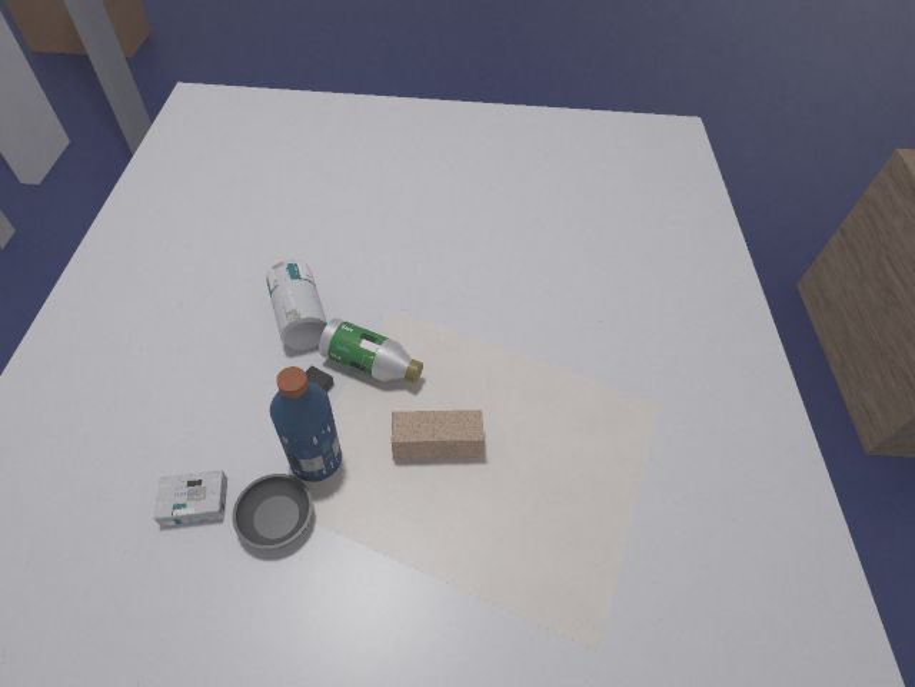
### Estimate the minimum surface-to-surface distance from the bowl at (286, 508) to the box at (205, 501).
Roughly 16 mm

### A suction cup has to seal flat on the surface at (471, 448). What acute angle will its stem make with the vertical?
Roughly 90°

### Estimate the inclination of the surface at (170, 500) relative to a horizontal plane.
Roughly 0°

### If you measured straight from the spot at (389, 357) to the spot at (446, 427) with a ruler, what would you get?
Roughly 125 mm

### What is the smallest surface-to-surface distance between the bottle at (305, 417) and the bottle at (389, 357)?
Roughly 93 mm

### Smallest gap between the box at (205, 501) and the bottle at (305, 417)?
Roughly 74 mm

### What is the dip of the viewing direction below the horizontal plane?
Roughly 53°

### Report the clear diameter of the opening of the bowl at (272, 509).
Roughly 82 mm

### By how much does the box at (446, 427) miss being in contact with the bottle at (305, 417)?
Roughly 64 mm

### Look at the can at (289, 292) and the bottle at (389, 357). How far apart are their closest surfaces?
Roughly 8 mm

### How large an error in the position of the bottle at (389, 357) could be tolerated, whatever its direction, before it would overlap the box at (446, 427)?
Roughly 56 mm

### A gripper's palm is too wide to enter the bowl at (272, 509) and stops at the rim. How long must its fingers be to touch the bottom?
Roughly 21 mm

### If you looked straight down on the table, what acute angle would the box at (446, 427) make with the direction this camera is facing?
Roughly 84°

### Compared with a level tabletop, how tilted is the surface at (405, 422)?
Roughly 0°

